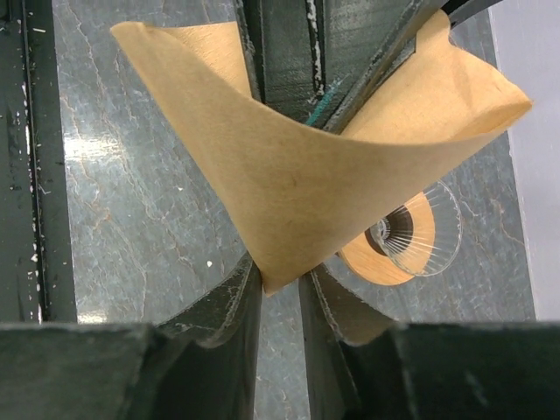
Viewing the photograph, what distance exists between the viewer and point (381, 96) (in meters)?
0.127

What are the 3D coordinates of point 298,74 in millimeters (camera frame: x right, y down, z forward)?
(6, -44, 122)

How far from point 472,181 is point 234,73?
604 millimetres

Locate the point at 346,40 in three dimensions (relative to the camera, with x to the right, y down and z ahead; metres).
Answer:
(0.020, -0.052, 0.115)

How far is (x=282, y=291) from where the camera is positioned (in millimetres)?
497

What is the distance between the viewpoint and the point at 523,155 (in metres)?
0.649

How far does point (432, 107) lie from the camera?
122mm

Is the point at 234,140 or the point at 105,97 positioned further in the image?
the point at 105,97

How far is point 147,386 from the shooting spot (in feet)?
0.108

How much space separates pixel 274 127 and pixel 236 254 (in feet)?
1.326

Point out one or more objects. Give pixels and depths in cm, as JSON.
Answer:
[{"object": "table", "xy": [135, 220], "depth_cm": 44.5}]

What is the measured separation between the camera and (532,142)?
63.5 cm

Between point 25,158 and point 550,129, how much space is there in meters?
0.752

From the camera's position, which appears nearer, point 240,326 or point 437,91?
point 240,326

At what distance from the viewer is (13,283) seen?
397 millimetres

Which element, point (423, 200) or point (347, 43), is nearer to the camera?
point (347, 43)

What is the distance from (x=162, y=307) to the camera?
44.5 centimetres

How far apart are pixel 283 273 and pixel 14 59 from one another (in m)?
0.455
